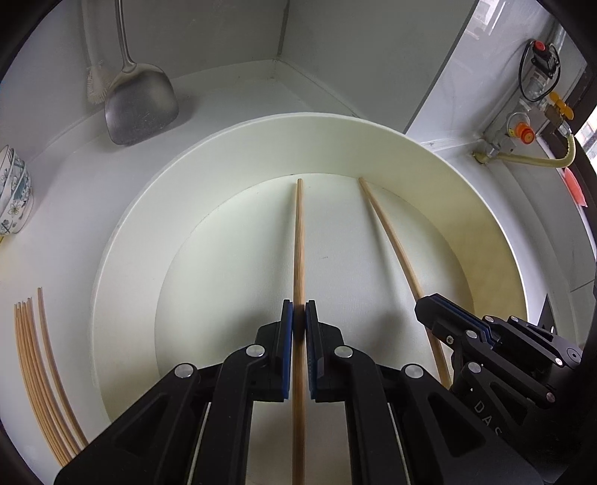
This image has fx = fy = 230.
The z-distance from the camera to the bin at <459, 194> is 0.16 metres.
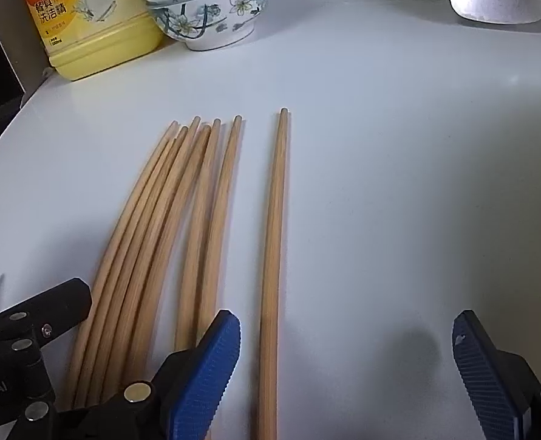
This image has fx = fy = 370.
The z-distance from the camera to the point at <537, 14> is 0.24 metres.
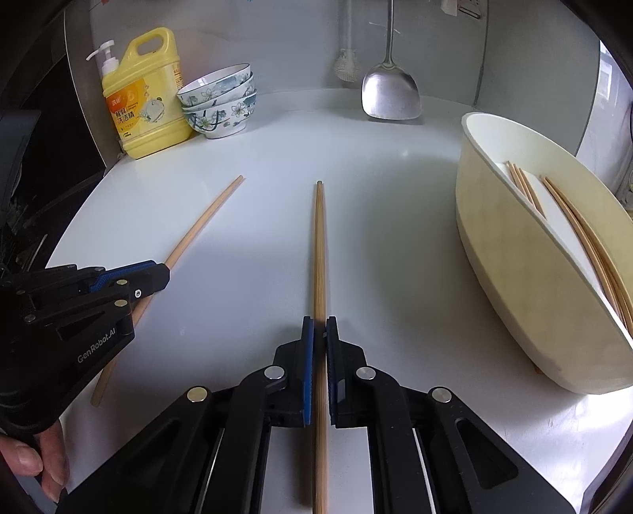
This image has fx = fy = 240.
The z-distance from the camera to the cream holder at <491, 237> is 0.11 metres.
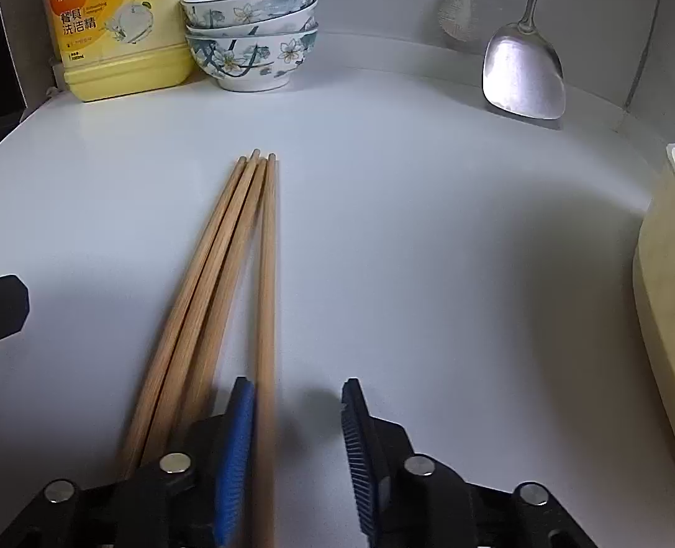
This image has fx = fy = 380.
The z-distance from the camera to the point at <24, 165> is 0.22 metres.
